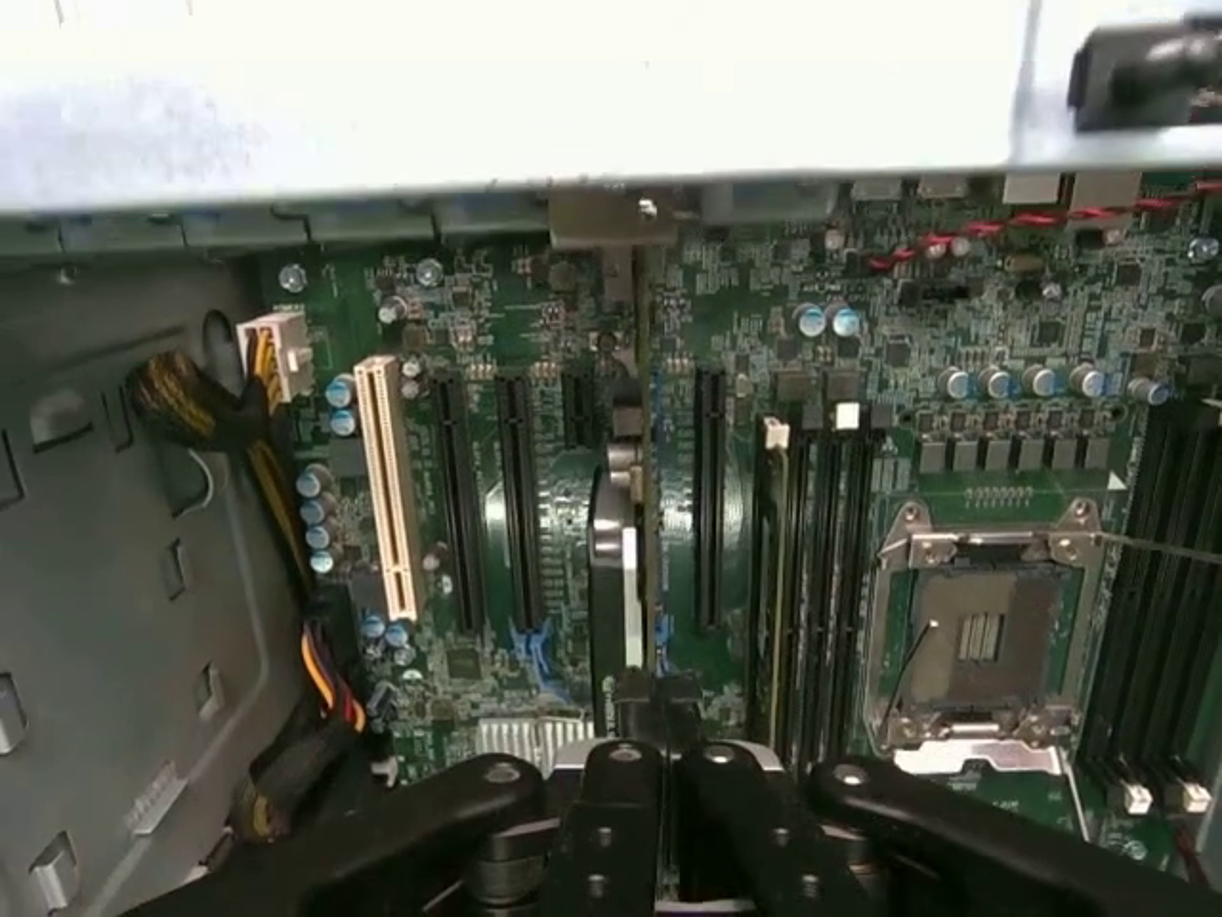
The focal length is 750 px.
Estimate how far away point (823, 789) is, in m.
0.098
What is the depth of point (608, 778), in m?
0.101
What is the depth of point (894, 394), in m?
0.236
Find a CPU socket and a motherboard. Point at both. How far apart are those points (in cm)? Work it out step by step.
CPU socket: at (982, 610), depth ≈ 25.7 cm
Motherboard: at (825, 459), depth ≈ 24.2 cm
Gap in the image plane ≈ 7.8 cm
Depth gap = 25.7 − 24.2 = 1.5 cm
Straight-line distance = √(gap in the image plane² + depth gap²) = √(7.8² + 1.5²) = 7.9 cm
